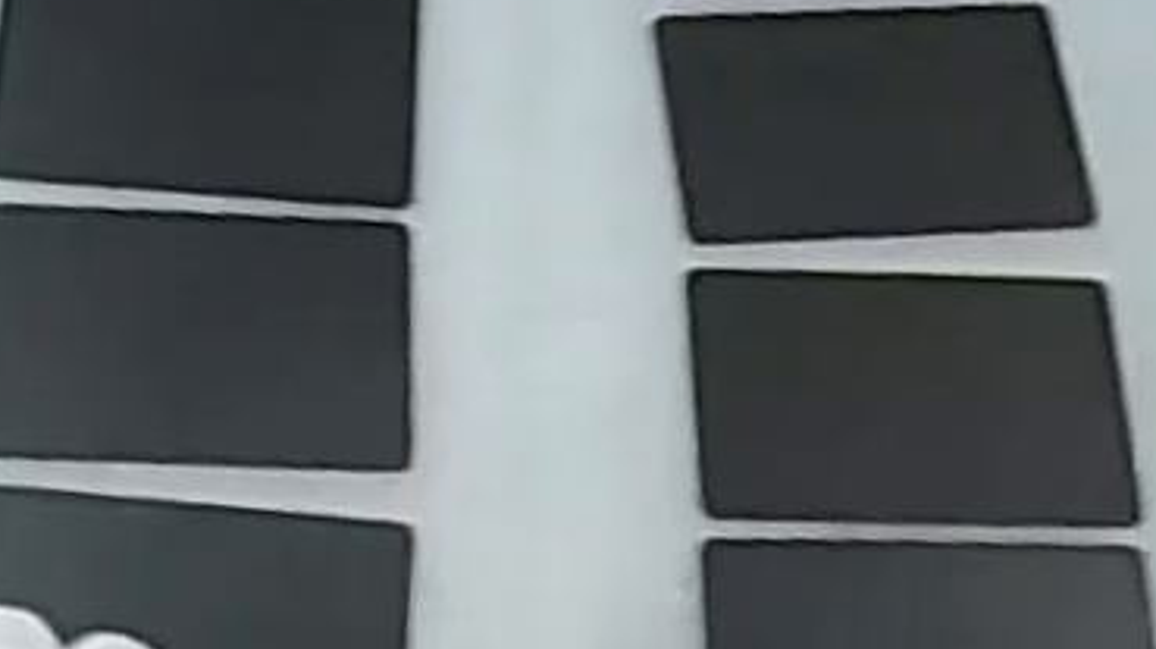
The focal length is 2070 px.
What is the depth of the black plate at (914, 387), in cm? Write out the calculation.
Edge pixels: (694, 404), (1128, 412)
Actual size ≈ 8.5 cm
Size in the image = √((1128 - 694)² + (412 - 404)²) = 434 px
Depth = focal length · actual size / size in the image = 2070 · 8.5 / 434 = 40.5 cm
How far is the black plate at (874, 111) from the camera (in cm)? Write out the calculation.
Edge pixels: (669, 133), (1072, 113)
Actual size ≈ 8.3 cm
Size in the image = √((1072 - 669)² + (133 - 113)²) = 403 px
Depth = focal length · actual size / size in the image = 2070 · 8.3 / 403 = 42.6 cm
